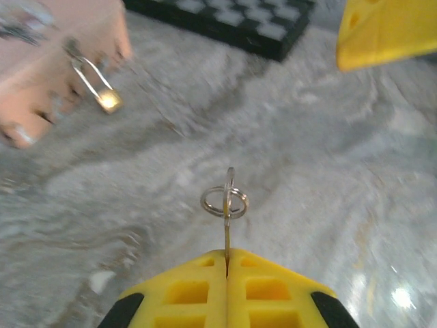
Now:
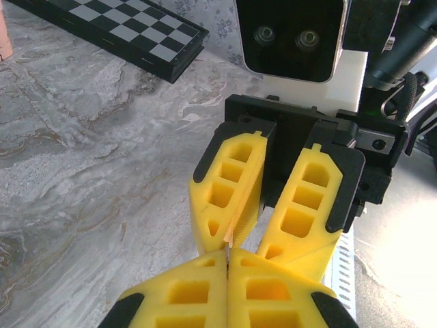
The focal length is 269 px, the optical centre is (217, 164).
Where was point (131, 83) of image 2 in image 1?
[239, 68]
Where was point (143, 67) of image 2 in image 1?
[249, 51]
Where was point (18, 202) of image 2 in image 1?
[144, 192]
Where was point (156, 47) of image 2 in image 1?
[261, 27]
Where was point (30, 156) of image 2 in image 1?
[151, 146]
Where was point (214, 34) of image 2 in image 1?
[321, 8]
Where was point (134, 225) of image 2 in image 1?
[259, 220]
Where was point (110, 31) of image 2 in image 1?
[215, 19]
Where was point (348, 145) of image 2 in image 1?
moved
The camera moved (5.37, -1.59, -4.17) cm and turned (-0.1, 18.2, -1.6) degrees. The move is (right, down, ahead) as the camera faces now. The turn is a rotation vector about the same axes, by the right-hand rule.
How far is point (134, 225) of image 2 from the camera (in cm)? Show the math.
Match in image 1: (259, 220)
Lens distortion: small
Without the rotation = (259, 220) rotated by (0.1, -18.2, 1.6) degrees = (171, 220)
Disparity in x = 171 - 134 = 37 px
Pixels from centre = 171 - 217 = -46 px
Depth = (focal length × move right - pixels from centre × move ahead) / disparity = (269 × 5.37 - (-46) × (-4.17)) / 37 = (1444.53 - 191.82) / 37 = 1252.71 / 37 = 33.9 cm
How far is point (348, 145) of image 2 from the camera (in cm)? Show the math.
Match in image 1: it moved, so can't triangulate
Depth ≈ 11.7 cm
